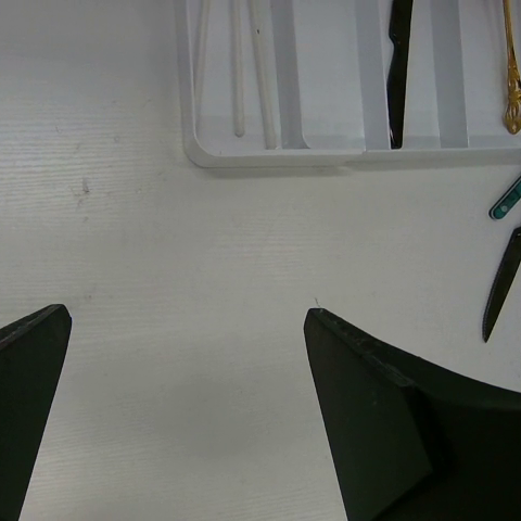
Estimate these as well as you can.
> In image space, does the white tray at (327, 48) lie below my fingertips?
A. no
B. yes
A
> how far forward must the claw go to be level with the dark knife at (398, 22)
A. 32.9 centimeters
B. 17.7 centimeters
A
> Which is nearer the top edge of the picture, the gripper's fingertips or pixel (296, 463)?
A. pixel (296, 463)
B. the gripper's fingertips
B
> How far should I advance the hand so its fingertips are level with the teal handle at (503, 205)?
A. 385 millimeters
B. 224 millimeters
B
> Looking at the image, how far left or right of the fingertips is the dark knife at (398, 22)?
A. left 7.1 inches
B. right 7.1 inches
B
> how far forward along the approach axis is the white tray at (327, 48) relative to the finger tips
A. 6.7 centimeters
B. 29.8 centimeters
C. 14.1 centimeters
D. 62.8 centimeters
B
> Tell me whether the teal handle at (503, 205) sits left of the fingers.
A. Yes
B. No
B
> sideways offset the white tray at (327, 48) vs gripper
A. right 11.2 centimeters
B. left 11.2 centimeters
A
